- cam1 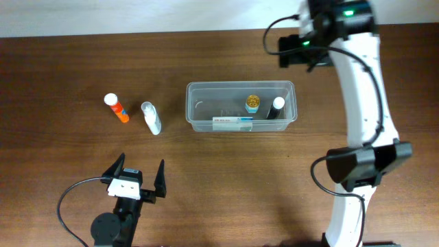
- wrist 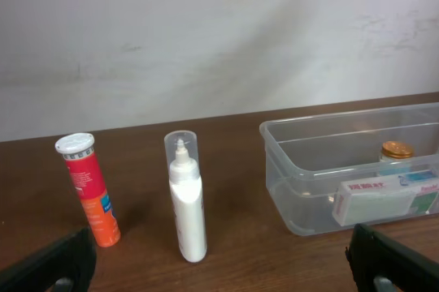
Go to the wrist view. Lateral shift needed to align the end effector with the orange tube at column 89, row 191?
Left: 13.9 cm

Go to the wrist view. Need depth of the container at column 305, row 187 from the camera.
26.8 cm

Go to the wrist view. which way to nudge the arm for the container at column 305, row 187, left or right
Right

